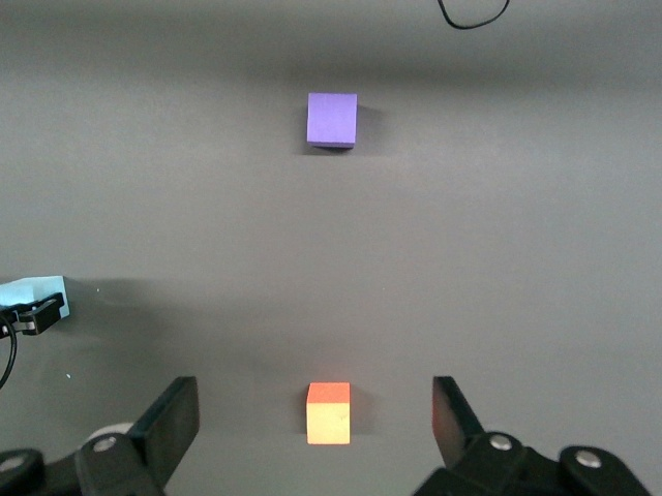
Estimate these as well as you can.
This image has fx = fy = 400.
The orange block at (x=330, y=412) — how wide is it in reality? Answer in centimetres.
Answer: 6.2 cm
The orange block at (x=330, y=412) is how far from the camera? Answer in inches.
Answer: 21.9 in
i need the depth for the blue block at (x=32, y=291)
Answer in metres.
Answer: 0.550 m
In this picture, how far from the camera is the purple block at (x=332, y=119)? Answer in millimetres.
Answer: 502 mm
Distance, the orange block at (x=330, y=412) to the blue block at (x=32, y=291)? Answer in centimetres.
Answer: 44.6 cm
